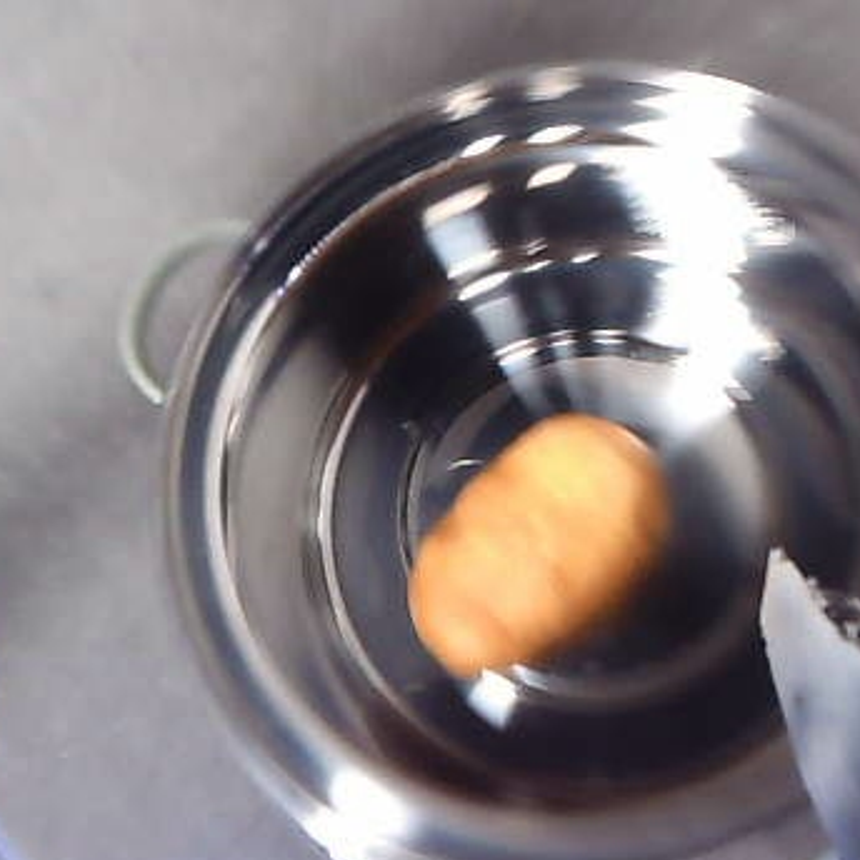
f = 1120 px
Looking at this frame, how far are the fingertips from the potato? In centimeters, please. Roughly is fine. 21 cm
